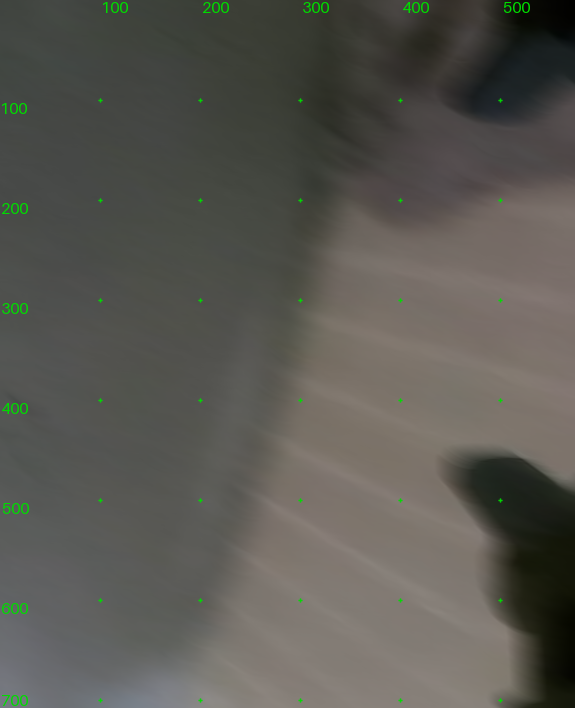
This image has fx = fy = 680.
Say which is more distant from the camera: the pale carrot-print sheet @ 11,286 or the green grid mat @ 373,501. green grid mat
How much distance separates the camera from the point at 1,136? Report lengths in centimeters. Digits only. 21.9
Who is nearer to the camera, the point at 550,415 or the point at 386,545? point at 550,415
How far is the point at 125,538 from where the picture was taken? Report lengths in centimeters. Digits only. 33.1
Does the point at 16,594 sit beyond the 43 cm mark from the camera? no
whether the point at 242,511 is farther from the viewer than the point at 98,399 yes
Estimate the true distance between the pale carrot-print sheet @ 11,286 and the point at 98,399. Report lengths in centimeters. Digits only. 7.0
